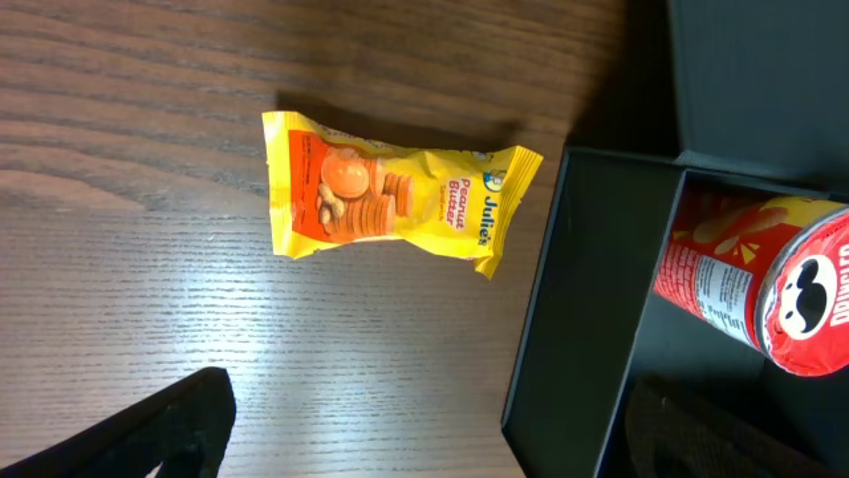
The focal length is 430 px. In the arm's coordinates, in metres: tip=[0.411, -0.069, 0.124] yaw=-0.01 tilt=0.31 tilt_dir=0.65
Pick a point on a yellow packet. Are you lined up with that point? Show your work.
Yellow packet: at (361, 190)
Where the gripper would land: (360, 237)
Offset right in the image: about -0.001 m
Offset up in the image: about 0.028 m
Image right, in the arm's axes = (cos(yaw), sin(yaw)) = (cos(-0.01), sin(-0.01)) = (1.000, -0.010)
Image up, in the arm's axes = (-sin(yaw), cos(yaw)) = (0.010, 1.000)
Move = offset right * image right + offset up * image up = -0.001 * (1.000, -0.010) + 0.028 * (0.010, 1.000) = (-0.001, 0.028) m
Goal = tip + move = (0.411, -0.069) + (-0.001, 0.028) = (0.410, -0.041) m
Length of the move = sqrt((-0.001)^2 + 0.028^2) = 0.028 m
Lined up (within 0.02 m)? 0.028 >= 0.02, so no
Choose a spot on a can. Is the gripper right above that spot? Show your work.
Can: at (752, 272)
Where the gripper would land: (360, 237)
Offset right in the image: about 0.151 m
Offset up in the image: about 0.000 m
Image right, in the arm's axes = (cos(yaw), sin(yaw)) = (cos(-0.01), sin(-0.01)) = (1.000, -0.010)
Image up, in the arm's axes = (-sin(yaw), cos(yaw)) = (0.010, 1.000)
Move = offset right * image right + offset up * image up = 0.151 * (1.000, -0.010) + 0.000 * (0.010, 1.000) = (0.151, -0.002) m
Goal = tip + move = (0.411, -0.069) + (0.151, -0.002) = (0.562, -0.071) m
Length of the move = sqrt(0.151^2 + (-0.002)^2) = 0.151 m
Lined up (within 0.02 m)? 0.151 >= 0.02, so no
